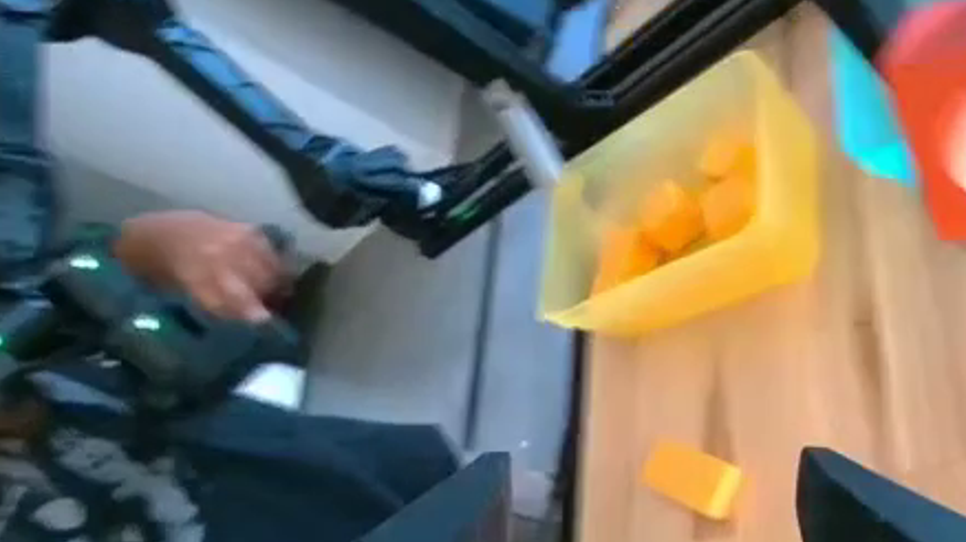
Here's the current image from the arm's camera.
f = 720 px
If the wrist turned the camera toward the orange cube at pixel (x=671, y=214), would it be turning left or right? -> Right
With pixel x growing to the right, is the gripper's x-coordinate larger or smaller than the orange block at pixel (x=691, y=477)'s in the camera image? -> Smaller
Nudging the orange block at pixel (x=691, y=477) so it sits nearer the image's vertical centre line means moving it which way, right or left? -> Left
